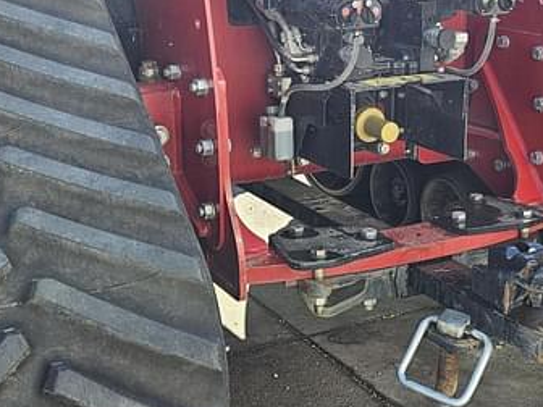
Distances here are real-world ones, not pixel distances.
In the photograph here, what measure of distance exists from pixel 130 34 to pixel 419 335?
4.05 feet

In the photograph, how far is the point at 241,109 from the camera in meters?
3.48

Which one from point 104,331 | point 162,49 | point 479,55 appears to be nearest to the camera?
point 104,331

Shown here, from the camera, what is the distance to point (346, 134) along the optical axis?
3181 mm

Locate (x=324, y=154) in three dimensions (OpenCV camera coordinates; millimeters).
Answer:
(163, -153, 3293)

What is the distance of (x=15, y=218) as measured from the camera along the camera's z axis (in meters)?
1.99

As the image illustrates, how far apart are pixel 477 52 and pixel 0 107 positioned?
2071mm

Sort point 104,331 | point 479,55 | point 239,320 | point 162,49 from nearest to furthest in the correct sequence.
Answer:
point 104,331, point 162,49, point 479,55, point 239,320

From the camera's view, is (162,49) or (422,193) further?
(422,193)

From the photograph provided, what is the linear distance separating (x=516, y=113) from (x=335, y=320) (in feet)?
4.11

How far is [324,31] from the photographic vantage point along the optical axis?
3138 mm

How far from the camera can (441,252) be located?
322 centimetres

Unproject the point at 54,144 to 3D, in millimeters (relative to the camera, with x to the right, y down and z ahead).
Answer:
(-427, -117, 2115)

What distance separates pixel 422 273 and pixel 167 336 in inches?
59.3

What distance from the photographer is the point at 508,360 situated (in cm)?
399

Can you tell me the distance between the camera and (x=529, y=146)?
3.58m

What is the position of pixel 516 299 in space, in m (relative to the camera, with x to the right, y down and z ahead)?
(0.74, 0.29, 3.19)

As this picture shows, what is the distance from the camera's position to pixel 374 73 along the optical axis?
3.27m

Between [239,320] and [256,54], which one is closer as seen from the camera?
[256,54]

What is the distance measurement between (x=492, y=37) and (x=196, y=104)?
1000mm

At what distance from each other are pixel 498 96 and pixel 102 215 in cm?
192

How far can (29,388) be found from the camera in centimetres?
199

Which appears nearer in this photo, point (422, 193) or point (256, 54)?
point (256, 54)
